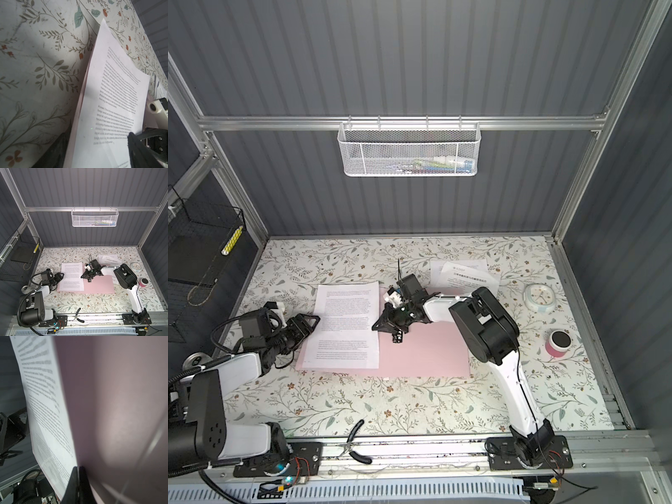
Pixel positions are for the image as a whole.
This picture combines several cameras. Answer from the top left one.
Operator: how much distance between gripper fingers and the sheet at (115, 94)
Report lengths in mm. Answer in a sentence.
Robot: That's about 106mm.
